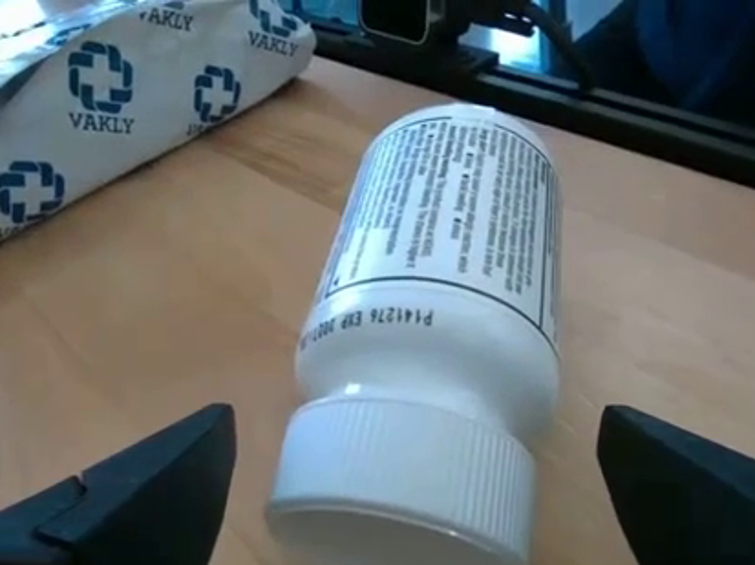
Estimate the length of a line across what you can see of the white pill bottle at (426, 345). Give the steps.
Physical size ~ 4.6 cm
Opposite edges: (305, 322), (559, 370)
Size in the image = sqrt((559 - 305)**2 + (370 - 322)**2) = 258 px
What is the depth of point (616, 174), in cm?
21.3
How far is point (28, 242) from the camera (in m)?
0.219
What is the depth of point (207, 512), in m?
0.093
